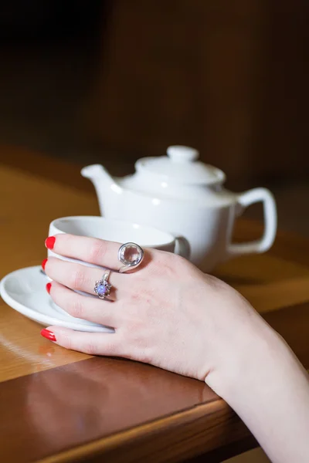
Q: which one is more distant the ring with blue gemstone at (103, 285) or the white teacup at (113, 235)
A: The more distant is the white teacup.
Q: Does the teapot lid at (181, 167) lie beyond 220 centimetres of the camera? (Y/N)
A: N
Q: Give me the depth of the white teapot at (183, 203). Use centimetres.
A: 85.4 centimetres or so.
